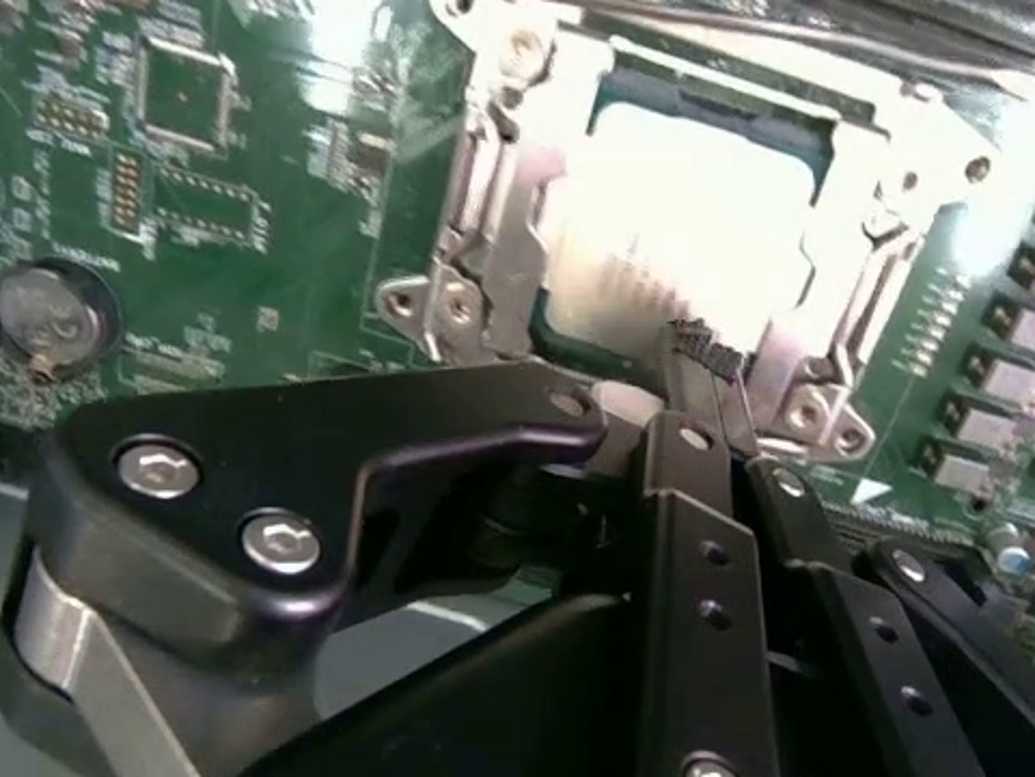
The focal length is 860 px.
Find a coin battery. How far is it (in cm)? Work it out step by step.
Pixel: (48, 309)
Edges: (42, 260), (71, 375)
Size in the image = sqrt((71 - 42)**2 + (375 - 260)**2) = 119 px
Actual size ~ 2.3 cm
Depth = focal length * actual size / size in the image = 860 * 2.3 / 119 = 16.6 cm
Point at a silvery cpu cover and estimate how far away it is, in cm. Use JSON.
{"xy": [499, 203], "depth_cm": 15.2}
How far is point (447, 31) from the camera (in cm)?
14.5
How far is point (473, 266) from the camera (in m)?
0.16
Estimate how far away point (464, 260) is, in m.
0.16
